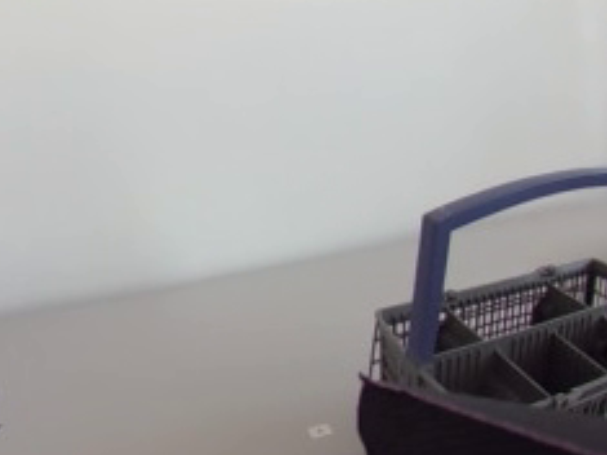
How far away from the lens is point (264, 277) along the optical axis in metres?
0.80

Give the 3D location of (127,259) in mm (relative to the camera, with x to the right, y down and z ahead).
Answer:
(-239, 44, 773)

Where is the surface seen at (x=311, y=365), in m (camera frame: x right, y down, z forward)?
(0.010, 0.136, 0.573)

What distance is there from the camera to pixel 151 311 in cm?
71.6

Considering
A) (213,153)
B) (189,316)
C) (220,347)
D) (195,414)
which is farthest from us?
(213,153)

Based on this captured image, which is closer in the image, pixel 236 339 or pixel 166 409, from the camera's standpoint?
pixel 166 409

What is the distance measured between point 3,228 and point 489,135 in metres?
0.75

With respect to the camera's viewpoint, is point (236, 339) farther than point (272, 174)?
No

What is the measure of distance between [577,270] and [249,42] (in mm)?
505

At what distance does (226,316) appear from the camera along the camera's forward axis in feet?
2.27

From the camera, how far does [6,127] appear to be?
0.67m

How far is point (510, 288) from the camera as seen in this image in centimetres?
44.3

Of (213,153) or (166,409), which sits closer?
(166,409)

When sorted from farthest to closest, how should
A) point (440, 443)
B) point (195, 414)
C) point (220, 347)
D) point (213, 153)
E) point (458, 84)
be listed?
point (458, 84) > point (213, 153) > point (220, 347) > point (195, 414) > point (440, 443)

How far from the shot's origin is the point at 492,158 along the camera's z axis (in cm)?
93.4

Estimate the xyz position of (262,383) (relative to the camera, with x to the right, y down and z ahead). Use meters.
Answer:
(-0.036, 0.149, 0.547)

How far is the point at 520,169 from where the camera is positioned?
0.96 metres

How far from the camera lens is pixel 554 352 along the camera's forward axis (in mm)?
369

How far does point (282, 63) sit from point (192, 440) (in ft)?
1.69

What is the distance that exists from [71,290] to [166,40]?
14.39 inches

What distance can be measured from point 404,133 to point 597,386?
613 millimetres

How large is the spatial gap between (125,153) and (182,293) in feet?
0.66

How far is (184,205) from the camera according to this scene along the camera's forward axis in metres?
0.78
